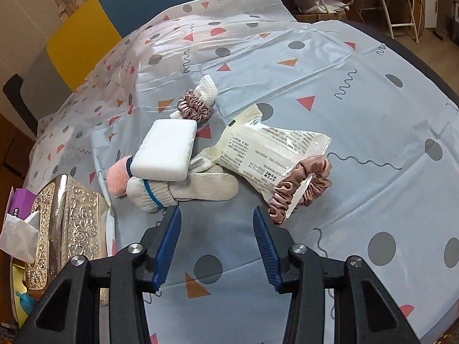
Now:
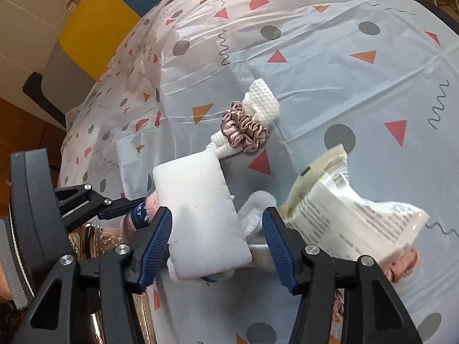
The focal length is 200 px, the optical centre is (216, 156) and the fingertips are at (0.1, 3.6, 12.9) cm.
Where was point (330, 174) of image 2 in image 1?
[249, 122]
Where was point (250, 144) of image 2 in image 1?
[195, 115]
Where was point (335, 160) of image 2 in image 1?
[253, 113]
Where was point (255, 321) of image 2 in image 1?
[202, 255]
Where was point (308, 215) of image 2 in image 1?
[233, 145]
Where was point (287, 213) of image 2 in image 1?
[220, 151]
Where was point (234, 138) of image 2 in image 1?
[184, 111]
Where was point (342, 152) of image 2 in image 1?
[257, 109]
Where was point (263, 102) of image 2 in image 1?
[207, 89]
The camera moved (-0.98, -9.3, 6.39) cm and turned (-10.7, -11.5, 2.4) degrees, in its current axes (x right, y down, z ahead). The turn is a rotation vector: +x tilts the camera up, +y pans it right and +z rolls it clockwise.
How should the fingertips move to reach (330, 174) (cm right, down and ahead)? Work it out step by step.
Same point in image 1: (249, 122)
Lens distortion: noticeable, but triangulation still works here
Corrected for the turn = (249, 122) rotated by (10.7, 11.5, -2.4) degrees = (293, 76)
Shift in y = 76 - 174 = -98 px
Pixels from centre = 76 - 156 = -80 px
Depth = (focal length × move down - pixels from centre × move ahead) / shift = (200 × (-9.3) - (-80) × 6.39) / (-98) = (-1860 - (-511.2)) / (-98) = -1348.8 / (-98) = 13.8 cm
Right of the camera ≈ 8.9 cm
Down from the camera ≈ 1.4 cm
Offset = (right, down, depth) - fingertips = (8.9, 1.4, 13.8) - (0.1, 3.6, 12.9) = (8.8, -2.2, 0.9) cm
Between the fingers? no
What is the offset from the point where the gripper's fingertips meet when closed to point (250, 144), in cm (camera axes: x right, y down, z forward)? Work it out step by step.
Same point in image 1: (195, 115)
Lens distortion: small
Corrected for the turn = (195, 115) rotated by (10.7, 11.5, -2.4) degrees = (233, 74)
Shift in y = 74 - 144 = -70 px
Pixels from centre = 74 - 156 = -82 px
Depth = (focal length × move down - pixels from centre × move ahead) / shift = (200 × (-9.3) - (-82) × 6.39) / (-70) = (-1860 - (-523.98)) / (-70) = -1336.02 / (-70) = 19.1 cm
Right of the camera = (x - centre x) × depth / focal length = (250 - 216) × 19.1 / 200 = 3.2 cm
Down from the camera = (y - centre y) × depth / focal length = (144 - 156) × 19.1 / 200 = -1.1 cm
Offset = (right, down, depth) - fingertips = (3.2, -1.1, 19.1) - (0.1, 3.6, 12.9) = (3.1, -4.7, 6.2) cm
Between the fingers? no
